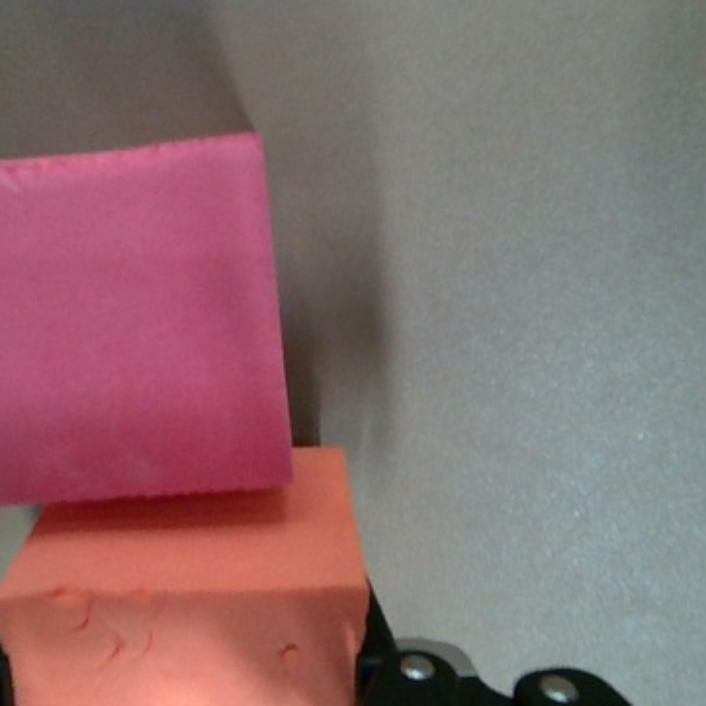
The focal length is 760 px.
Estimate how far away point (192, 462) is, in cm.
13.0
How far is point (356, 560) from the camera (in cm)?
12.3
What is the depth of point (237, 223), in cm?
12.2
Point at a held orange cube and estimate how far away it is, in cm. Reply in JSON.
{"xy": [186, 628], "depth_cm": 11.7}
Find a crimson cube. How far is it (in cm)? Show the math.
Pixel: (88, 317)
Endpoints: (76, 155), (111, 498)
Apparent size = √((111 − 76)² + (498 − 155)²) = 345 px
Physical size ≈ 5.8 cm
Depth = focal length × physical size / apparent size = 760 × 5.8 / 345 = 12.8 cm
